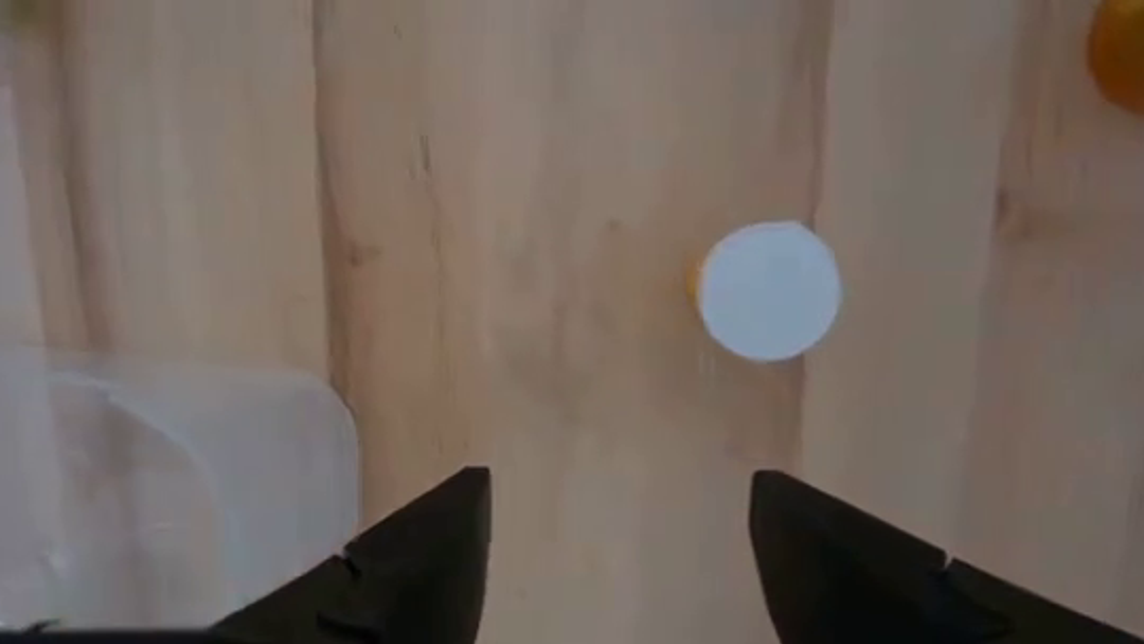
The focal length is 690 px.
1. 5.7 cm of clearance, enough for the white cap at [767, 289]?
Yes.
